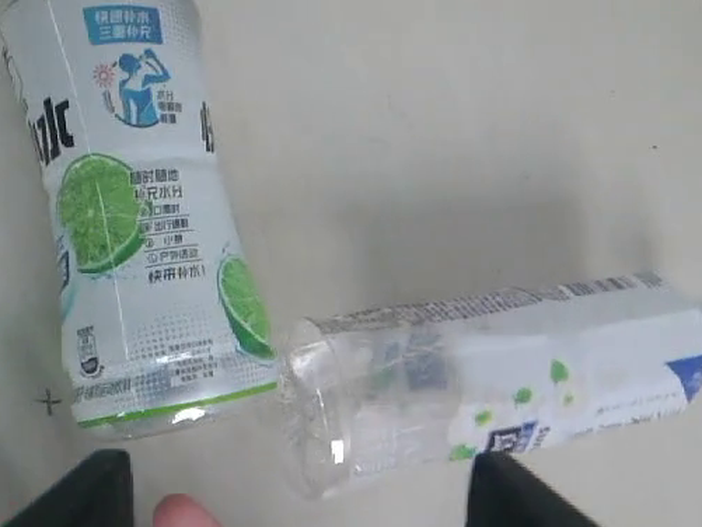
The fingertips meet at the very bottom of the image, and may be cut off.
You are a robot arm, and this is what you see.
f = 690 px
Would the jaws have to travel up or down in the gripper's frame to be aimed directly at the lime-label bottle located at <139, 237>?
It's up in the gripper's frame.
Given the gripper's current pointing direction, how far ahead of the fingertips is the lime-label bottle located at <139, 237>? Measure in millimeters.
That'd be 106 mm.
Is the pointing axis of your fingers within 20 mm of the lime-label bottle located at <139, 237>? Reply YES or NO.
NO
